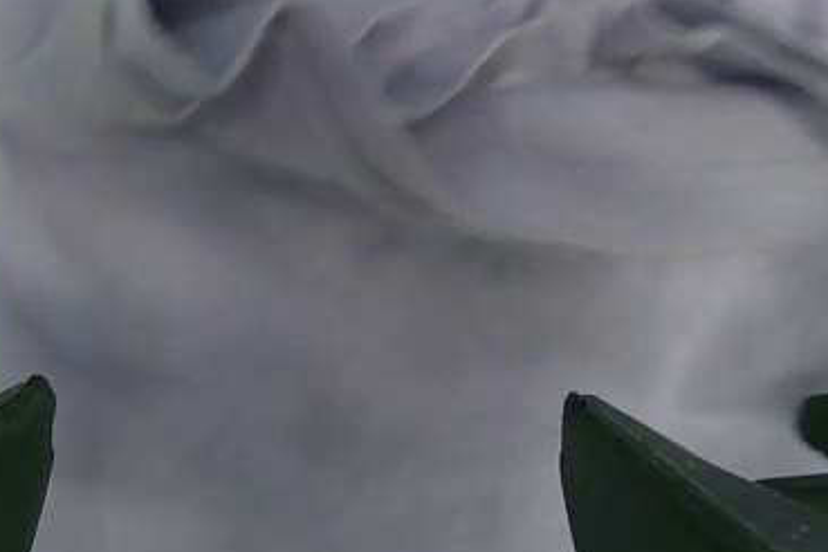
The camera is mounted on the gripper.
How distant is the wrinkled cloth at pixel [429, 97] from the gripper fingertips?
=> About 70mm.
